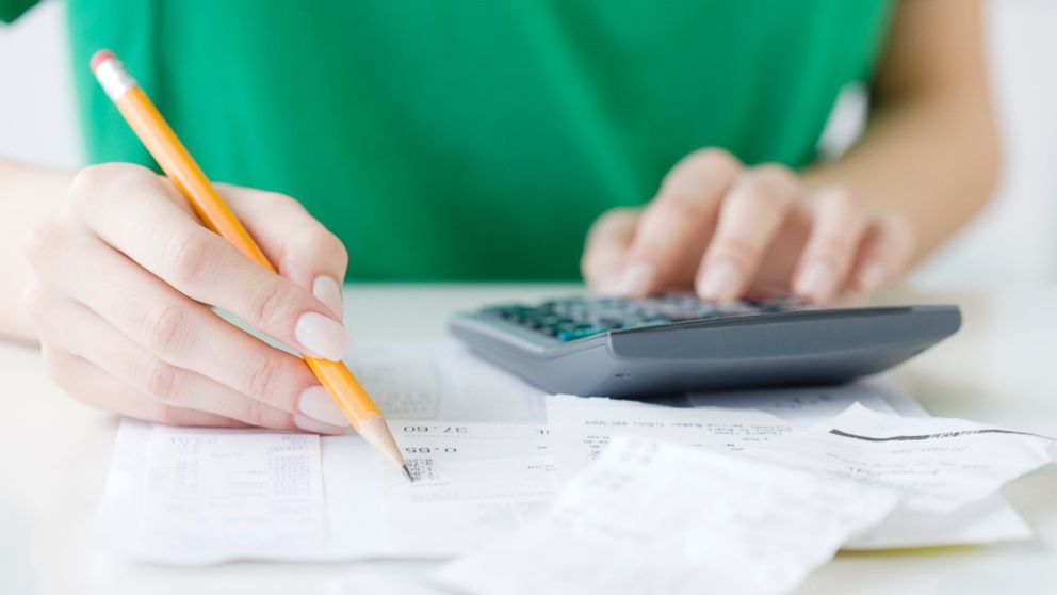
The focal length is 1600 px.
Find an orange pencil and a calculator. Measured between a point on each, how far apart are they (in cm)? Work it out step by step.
Orange pencil: at (232, 232), depth ≈ 49.6 cm
Calculator: at (697, 341), depth ≈ 50.7 cm
Gap across the image ≈ 14.9 cm
Depth gap = 50.7 − 49.6 = 1.1 cm
Distance = √(gap across the image² + depth gap²) = √(14.9² + 1.1²) = 14.9 cm
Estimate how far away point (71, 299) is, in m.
0.501
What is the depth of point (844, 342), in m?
0.525
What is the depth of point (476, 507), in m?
0.425
